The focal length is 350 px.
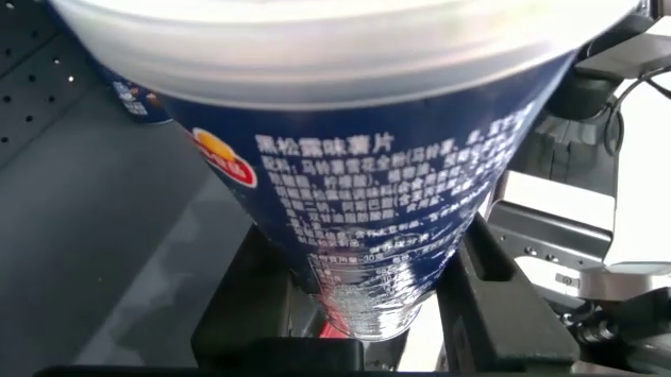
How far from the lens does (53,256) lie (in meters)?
0.232

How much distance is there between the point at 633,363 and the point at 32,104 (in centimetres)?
59.7

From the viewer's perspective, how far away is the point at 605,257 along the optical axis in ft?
1.410

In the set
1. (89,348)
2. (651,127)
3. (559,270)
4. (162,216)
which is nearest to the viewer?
(89,348)

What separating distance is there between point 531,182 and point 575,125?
121 millimetres

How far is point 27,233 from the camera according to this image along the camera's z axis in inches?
9.30

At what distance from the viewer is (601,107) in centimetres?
47.8

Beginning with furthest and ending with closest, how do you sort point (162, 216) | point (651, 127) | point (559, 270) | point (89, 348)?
point (651, 127), point (559, 270), point (162, 216), point (89, 348)

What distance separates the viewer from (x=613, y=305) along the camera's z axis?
37.1 centimetres

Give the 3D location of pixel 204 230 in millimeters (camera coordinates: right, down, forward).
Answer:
(-97, 32, 257)

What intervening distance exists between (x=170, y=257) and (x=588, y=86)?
52.9cm

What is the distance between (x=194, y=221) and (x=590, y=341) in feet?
1.388

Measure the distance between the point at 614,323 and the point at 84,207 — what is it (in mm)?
489

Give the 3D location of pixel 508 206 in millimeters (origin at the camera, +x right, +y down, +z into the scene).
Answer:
(225, 24, 450)

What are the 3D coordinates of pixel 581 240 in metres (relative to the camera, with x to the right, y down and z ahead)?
(0.308, 0.066, 0.432)

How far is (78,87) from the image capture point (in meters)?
0.302

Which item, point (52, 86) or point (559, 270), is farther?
point (559, 270)

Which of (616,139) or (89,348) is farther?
(616,139)

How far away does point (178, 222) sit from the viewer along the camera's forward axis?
0.257m

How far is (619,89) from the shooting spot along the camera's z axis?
49.3cm

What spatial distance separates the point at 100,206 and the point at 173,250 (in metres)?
0.066

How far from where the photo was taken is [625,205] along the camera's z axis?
0.449 m
